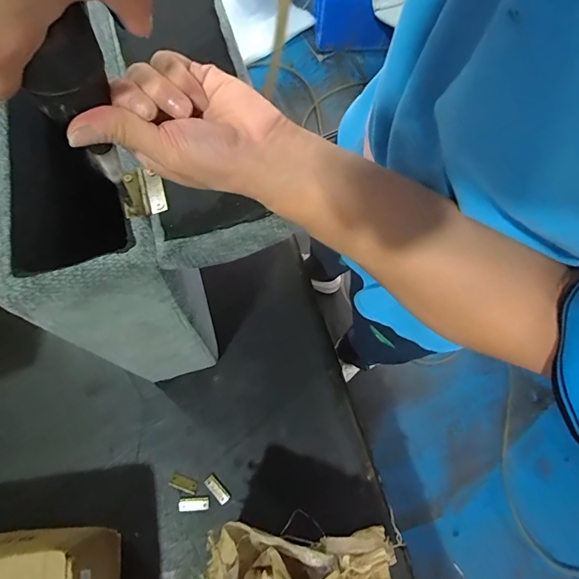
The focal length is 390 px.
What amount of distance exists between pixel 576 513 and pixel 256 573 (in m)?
1.029

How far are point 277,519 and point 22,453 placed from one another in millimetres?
451

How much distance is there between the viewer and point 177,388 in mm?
743

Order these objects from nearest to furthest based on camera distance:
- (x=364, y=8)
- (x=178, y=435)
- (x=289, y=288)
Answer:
(x=178, y=435), (x=289, y=288), (x=364, y=8)

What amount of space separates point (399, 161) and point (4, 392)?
78.4cm

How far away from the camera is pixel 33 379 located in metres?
0.732

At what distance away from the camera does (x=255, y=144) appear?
0.251 metres

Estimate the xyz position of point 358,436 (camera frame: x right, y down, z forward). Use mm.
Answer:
(126, 270, 724)

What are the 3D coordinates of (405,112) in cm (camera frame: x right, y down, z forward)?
(8.0, -12.3, 27.4)

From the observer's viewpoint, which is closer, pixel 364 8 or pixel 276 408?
pixel 276 408

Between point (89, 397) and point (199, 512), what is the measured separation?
0.288m

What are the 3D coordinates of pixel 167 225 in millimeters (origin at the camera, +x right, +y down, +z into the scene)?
(-106, -55, 343)

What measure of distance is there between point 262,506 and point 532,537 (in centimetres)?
83.1

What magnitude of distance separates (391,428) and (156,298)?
92.7 cm

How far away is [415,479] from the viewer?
1059mm

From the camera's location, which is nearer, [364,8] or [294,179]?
[294,179]

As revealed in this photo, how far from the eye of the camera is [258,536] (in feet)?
1.708

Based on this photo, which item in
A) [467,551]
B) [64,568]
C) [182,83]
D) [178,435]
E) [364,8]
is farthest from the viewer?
[364,8]

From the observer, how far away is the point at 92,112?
0.764 ft

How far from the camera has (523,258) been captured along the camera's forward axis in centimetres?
25.3

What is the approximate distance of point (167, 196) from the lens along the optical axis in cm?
35.3

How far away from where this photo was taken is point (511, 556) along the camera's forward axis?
1.005 m
